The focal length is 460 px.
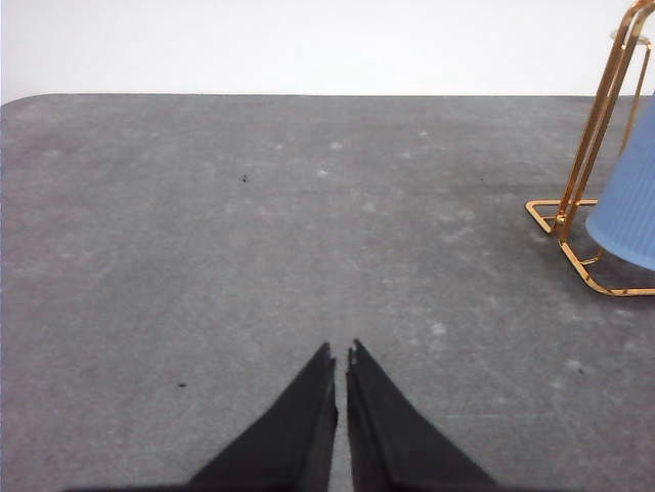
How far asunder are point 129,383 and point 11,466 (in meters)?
0.061

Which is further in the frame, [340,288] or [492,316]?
[340,288]

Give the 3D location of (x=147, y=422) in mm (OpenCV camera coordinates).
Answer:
(-96, 88, 233)

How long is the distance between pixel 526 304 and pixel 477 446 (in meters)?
0.120

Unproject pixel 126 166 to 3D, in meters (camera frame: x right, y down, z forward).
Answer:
(-0.223, -0.082, 0.486)

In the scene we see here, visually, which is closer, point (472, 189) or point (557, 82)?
point (472, 189)

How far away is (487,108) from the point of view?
2.185ft

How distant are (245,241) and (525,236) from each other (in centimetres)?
22.9

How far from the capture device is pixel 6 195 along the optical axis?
1.415 ft

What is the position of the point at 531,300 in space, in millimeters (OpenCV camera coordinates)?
(129, 38, 316)

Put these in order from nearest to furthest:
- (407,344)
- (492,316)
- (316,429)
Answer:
(316,429) < (407,344) < (492,316)

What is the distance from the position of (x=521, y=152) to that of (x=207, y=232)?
36.3 centimetres

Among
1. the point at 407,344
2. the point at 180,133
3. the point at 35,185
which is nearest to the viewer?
the point at 407,344

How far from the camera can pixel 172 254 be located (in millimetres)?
355

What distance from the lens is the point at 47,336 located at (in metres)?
0.282

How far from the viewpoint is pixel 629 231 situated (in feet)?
0.916

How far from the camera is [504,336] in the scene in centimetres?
28.7

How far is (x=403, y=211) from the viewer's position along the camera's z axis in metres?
0.415

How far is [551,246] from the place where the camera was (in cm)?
37.2

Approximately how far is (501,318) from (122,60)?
0.635 metres

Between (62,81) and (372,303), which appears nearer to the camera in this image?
(372,303)

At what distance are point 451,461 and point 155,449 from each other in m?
0.191

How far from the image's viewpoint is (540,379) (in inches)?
10.21
